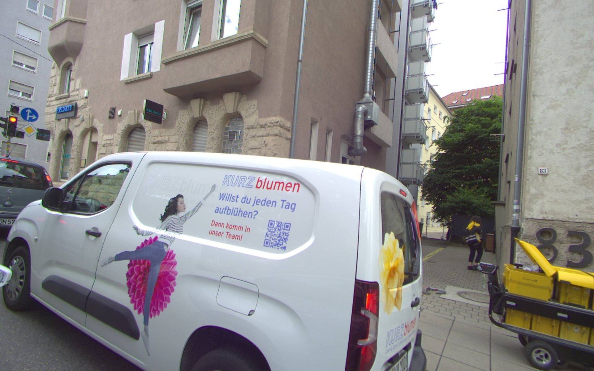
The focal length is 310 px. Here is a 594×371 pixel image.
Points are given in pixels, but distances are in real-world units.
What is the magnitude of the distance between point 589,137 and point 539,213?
1.26 metres

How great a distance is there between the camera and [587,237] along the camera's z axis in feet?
14.4

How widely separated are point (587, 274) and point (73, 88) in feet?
59.6

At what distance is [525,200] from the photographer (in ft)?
16.8

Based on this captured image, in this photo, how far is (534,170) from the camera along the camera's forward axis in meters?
4.85

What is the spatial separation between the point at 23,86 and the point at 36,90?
0.99m

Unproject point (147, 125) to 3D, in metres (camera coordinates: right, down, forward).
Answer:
(-5.30, -2.30, 10.73)

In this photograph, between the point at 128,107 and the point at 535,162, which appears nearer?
the point at 535,162

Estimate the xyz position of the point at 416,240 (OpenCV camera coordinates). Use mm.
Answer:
(807, 312, 2090)

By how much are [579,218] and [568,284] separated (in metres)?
1.49

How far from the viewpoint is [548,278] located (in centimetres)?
379

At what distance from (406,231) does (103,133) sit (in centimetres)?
1368

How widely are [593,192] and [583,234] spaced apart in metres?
0.62

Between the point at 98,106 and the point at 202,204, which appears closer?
the point at 202,204

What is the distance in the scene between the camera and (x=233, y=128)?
872cm

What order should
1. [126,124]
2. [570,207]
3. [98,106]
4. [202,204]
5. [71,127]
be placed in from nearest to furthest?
1. [202,204]
2. [570,207]
3. [126,124]
4. [98,106]
5. [71,127]

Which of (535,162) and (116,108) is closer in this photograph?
(535,162)

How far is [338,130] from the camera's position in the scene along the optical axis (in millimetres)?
10463

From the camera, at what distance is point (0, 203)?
18.2 feet

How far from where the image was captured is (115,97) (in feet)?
39.5

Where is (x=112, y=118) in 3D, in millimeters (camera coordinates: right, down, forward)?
(-7342, -2863, 12070)

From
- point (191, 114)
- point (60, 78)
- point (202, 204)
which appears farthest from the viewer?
point (60, 78)

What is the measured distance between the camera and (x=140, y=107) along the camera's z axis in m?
11.0
